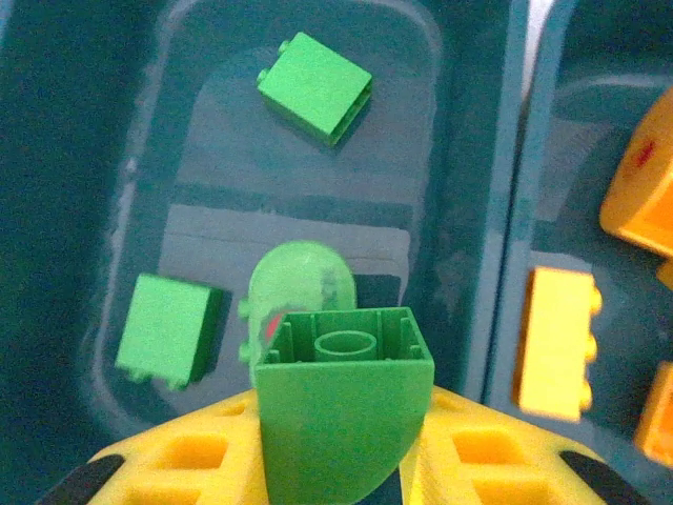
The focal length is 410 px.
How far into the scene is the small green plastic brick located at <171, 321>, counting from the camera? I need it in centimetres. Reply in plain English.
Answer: The small green plastic brick located at <171, 321> has a depth from the camera of 16.5 centimetres.
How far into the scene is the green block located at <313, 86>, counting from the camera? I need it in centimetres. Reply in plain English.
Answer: The green block located at <313, 86> has a depth from the camera of 17.3 centimetres.
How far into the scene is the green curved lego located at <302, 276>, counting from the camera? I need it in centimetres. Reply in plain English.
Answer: The green curved lego located at <302, 276> has a depth from the camera of 14.7 centimetres.
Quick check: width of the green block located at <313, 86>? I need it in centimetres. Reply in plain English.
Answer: Measured across, the green block located at <313, 86> comes to 4.0 centimetres.
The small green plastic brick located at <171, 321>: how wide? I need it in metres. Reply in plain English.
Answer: The estimated width of the small green plastic brick located at <171, 321> is 0.035 metres.
